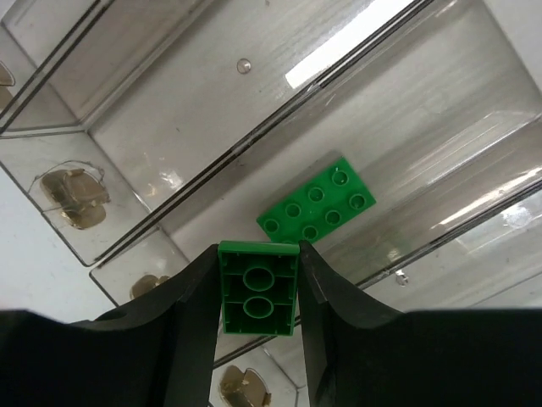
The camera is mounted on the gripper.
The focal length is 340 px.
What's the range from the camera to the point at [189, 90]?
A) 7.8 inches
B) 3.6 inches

A

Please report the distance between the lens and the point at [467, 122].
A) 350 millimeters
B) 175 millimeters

B

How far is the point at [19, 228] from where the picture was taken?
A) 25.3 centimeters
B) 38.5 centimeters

A

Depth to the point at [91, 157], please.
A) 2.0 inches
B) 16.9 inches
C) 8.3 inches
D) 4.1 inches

C

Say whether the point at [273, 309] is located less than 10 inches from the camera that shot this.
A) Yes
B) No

A

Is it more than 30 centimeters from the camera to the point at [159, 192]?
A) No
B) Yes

A

